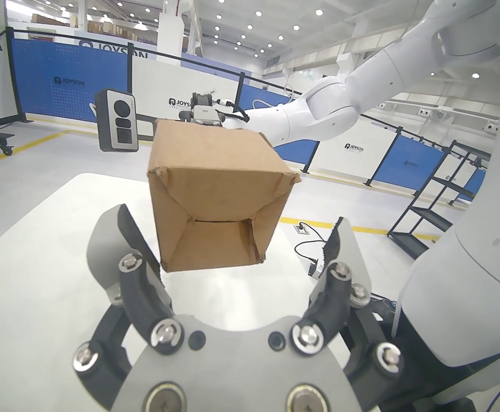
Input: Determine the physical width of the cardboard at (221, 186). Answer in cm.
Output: 8.3 centimeters.
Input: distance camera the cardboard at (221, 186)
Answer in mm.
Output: 106 millimeters.
